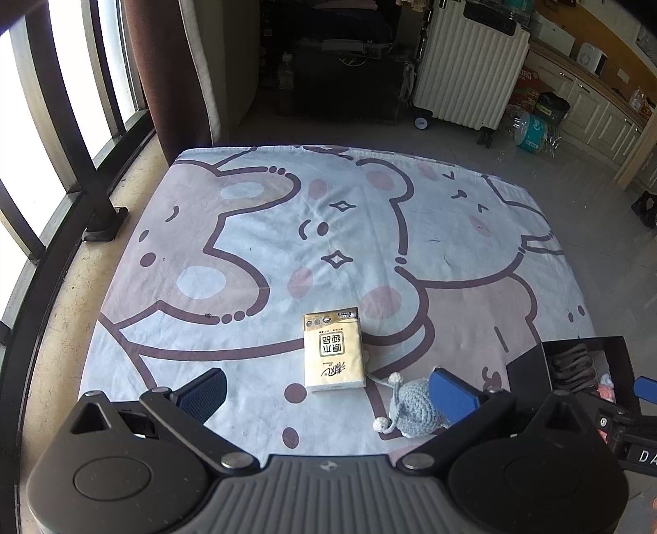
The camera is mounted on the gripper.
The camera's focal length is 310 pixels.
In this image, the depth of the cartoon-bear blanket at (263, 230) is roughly 39.2 centimeters.
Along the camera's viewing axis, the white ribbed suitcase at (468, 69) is 73.4 centimeters out.
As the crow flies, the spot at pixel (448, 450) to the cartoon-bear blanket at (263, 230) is 37.1 centimeters.
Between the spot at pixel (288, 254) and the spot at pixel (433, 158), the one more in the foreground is the spot at pixel (288, 254).
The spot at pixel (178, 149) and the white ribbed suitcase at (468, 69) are 93.9 centimeters apart.
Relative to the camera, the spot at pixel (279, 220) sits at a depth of 40.5 centimeters.
